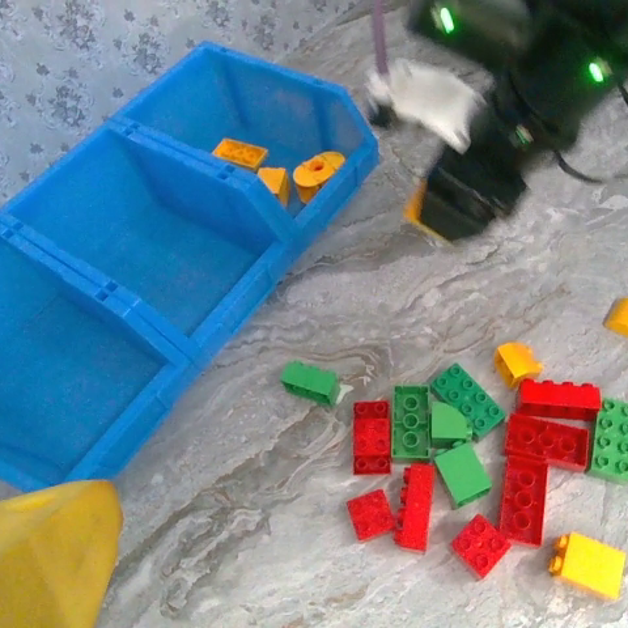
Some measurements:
the red lego at pixel (482, 546) gripper-relative location: 80 millimeters right, 236 millimeters down and 191 millimeters forward
end effector approach distance the green brick at pixel (453, 386): 310 millimeters
the green lego at pixel (465, 476) observed depth: 399 millimeters
the green lego at pixel (465, 476) left/right from fingers: 74 millimeters right
side shift to align with the green brick at pixel (453, 386): 72 millimeters right
